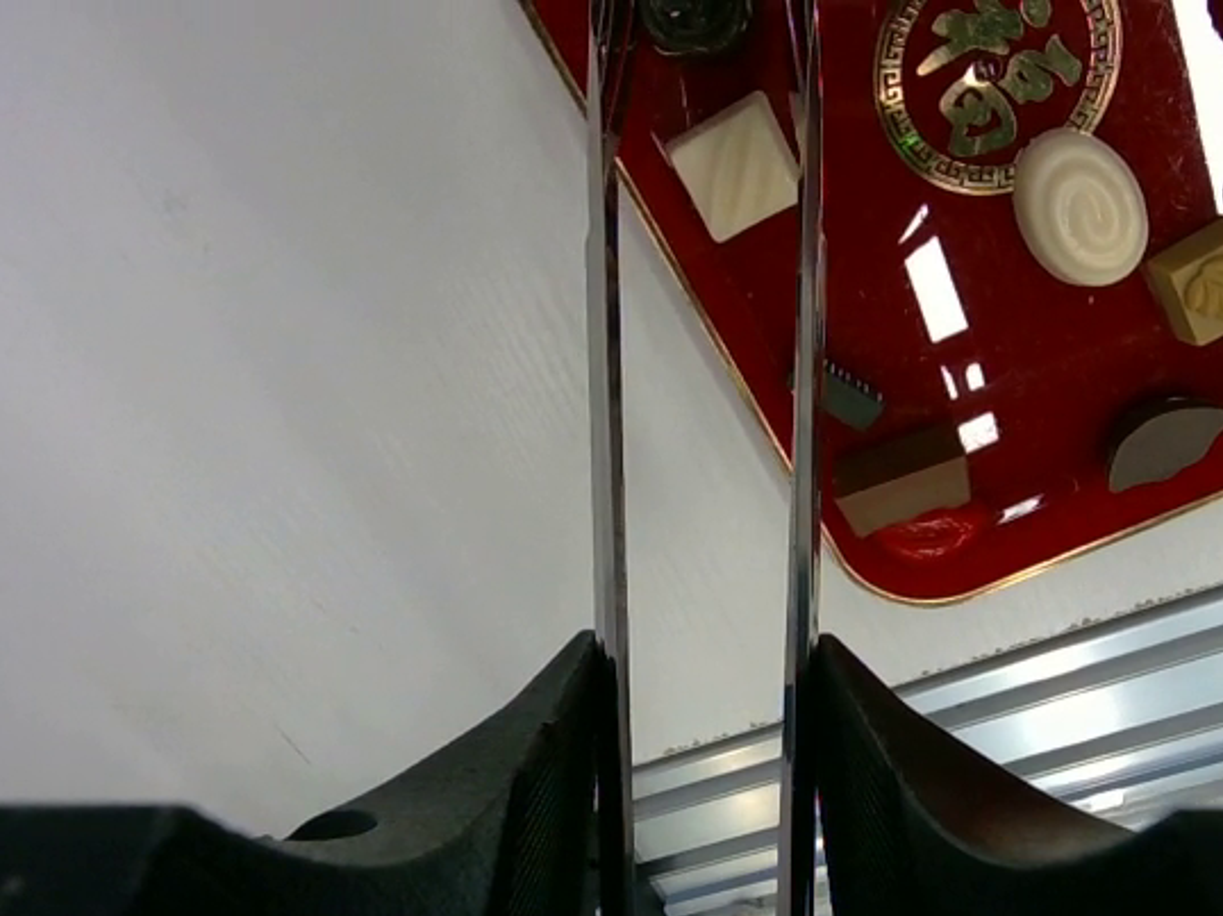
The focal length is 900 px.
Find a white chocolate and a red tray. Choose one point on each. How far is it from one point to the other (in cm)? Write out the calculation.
White chocolate: pixel (1078, 194), depth ≈ 20.2 cm
Red tray: pixel (1049, 364), depth ≈ 23.2 cm
Offset across the image ≈ 3.3 cm
Depth offset = 23.2 − 20.2 = 3.0 cm
Distance = √(offset across the image² + depth offset²) = √(3.3² + 3.0²) = 4.5 cm
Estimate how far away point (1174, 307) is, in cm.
21.5
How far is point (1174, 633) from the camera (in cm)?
27.2
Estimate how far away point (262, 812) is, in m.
0.345
